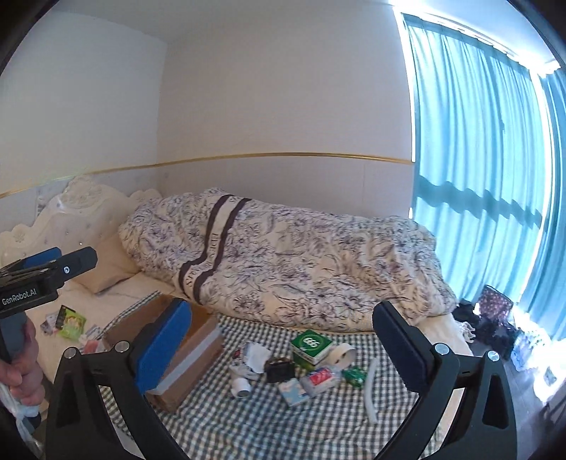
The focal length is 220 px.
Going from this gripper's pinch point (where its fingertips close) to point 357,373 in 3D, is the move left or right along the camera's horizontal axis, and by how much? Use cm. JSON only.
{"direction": "right", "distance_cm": 18.9}

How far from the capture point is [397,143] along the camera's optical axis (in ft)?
3.72

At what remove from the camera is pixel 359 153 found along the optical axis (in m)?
1.22

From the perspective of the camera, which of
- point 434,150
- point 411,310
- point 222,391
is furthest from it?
point 434,150

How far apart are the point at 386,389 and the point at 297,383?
0.23 m

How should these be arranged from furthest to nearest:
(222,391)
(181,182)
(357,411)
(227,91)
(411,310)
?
(181,182) → (227,91) → (411,310) → (222,391) → (357,411)

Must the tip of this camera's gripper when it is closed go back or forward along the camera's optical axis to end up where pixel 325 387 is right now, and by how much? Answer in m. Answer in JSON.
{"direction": "forward", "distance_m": 0.285}

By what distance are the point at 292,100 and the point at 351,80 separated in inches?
16.42

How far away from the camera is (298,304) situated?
0.68 metres

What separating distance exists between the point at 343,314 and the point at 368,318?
0.08m

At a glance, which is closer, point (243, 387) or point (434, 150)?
point (243, 387)

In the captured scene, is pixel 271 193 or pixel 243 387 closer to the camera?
pixel 243 387

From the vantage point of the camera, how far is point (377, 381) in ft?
1.41

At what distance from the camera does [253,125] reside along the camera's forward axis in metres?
1.36

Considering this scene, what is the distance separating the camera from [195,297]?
0.77 m

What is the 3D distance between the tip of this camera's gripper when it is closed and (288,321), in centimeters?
58.7

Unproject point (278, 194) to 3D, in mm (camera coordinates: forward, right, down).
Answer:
(1435, -26, -290)

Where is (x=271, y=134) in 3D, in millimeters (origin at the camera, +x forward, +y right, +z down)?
(1347, -73, -691)

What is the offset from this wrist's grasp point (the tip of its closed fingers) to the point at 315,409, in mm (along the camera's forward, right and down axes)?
(246, 71, 351)

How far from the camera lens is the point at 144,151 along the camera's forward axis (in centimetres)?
153.0

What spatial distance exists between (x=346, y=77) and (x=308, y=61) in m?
0.29

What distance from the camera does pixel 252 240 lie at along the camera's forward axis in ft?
3.27

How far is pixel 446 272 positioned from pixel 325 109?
1458mm

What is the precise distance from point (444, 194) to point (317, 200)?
911 millimetres

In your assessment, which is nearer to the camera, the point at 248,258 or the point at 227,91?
the point at 248,258

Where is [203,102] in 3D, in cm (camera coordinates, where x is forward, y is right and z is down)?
(141.1, -62.8, -107.0)

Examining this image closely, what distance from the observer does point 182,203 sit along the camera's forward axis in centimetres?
112.8
